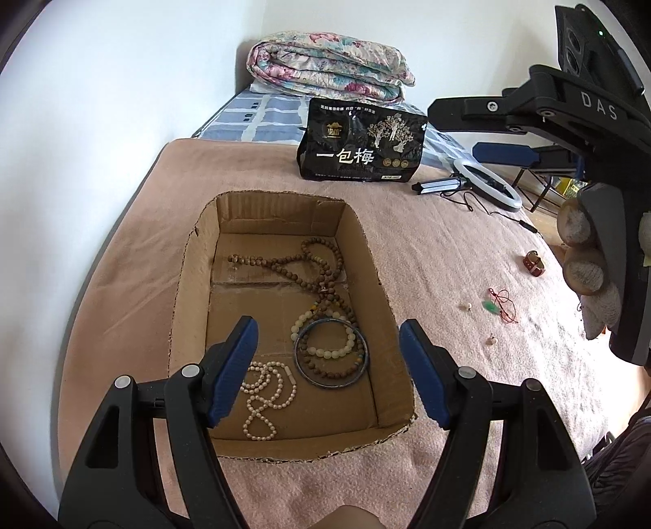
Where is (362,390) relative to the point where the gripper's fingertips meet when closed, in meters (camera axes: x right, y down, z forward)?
(0.034, 0.090, 0.078)

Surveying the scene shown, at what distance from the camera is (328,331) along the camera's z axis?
0.804 ft

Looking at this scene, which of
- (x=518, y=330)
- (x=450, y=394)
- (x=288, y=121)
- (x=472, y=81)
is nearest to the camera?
(x=450, y=394)

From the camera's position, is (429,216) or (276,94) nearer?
(429,216)

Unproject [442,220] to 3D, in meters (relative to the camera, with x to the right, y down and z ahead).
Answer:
(0.219, -0.068, 0.437)

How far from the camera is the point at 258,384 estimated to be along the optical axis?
193mm

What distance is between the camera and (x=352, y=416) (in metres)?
0.191

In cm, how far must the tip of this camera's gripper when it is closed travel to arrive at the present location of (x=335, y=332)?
12.4

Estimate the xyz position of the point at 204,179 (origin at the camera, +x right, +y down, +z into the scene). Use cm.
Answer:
(-21.1, -13.3, 38.3)

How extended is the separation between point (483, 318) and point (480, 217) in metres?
0.289

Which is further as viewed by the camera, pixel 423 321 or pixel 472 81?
pixel 472 81

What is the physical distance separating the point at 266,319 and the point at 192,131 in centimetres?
58.7

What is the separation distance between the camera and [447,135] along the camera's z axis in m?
1.019

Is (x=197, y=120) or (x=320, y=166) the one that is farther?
(x=197, y=120)

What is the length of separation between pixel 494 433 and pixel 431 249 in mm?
288

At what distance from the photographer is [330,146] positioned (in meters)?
0.399

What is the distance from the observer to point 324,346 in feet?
0.765

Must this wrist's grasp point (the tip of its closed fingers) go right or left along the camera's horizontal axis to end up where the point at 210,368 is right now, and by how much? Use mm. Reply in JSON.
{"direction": "left", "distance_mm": 40}

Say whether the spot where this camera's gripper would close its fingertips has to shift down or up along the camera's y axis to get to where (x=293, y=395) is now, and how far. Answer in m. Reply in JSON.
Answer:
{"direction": "down", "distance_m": 0.086}

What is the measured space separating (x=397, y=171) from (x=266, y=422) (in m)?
0.467

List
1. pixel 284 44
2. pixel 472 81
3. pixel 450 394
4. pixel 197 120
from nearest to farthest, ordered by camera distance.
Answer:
pixel 450 394 → pixel 197 120 → pixel 284 44 → pixel 472 81

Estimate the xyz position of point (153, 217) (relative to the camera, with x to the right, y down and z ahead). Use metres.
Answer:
(-0.254, -0.058, 0.303)

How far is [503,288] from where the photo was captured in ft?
1.132

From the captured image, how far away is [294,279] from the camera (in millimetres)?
276

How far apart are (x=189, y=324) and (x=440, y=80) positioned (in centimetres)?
187.2

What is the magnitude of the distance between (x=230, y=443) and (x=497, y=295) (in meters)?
0.397

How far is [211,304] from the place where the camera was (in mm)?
239
